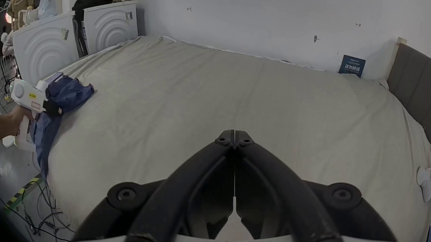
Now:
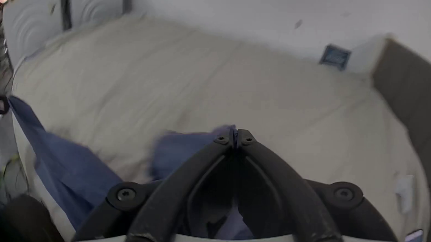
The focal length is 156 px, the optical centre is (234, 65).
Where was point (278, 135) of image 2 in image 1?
[318, 150]
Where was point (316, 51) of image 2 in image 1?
[334, 62]
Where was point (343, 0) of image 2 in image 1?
[355, 12]
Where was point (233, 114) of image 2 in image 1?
[277, 136]
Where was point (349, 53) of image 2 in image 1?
[363, 61]
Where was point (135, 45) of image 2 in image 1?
[162, 73]
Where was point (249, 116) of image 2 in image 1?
[291, 136]
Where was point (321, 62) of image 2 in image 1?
[340, 72]
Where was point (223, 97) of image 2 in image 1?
[264, 121]
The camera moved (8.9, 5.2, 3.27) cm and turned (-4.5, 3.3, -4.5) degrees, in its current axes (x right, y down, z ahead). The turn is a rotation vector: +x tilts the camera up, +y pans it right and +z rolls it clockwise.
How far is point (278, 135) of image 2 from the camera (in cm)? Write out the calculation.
Match in image 1: (318, 150)
Lens distortion: too large to triangulate
Depth by eye ≈ 35.9 cm
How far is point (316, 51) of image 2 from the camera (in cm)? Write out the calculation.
Match in image 1: (334, 62)
Lens distortion: too large to triangulate
Depth by eye ≈ 93.3 cm
